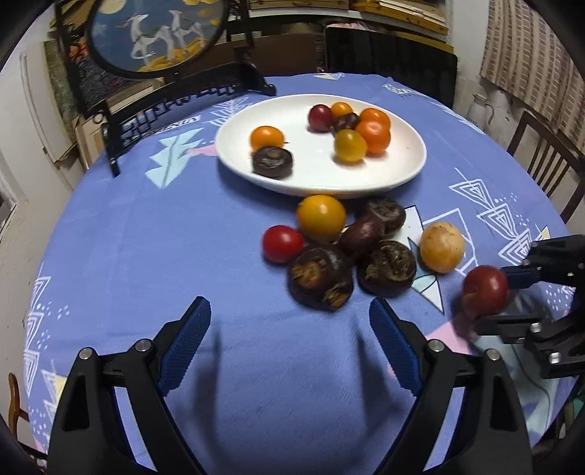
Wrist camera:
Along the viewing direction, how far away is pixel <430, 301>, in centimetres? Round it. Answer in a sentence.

In camera coordinates, pixel <430, 301> has a depth of 14 cm.

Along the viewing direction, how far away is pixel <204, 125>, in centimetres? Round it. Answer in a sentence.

In camera coordinates, pixel <204, 125> has a depth of 35 cm.

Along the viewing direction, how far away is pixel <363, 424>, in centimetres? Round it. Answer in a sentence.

In camera coordinates, pixel <363, 424> has a depth of 10 cm.

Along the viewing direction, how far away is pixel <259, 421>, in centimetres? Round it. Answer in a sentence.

In camera coordinates, pixel <259, 421> has a depth of 10 cm.

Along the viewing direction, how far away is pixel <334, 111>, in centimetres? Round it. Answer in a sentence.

In camera coordinates, pixel <334, 111> has a depth of 28 cm.

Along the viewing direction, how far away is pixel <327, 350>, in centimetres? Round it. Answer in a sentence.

In camera coordinates, pixel <327, 350> has a depth of 13 cm.

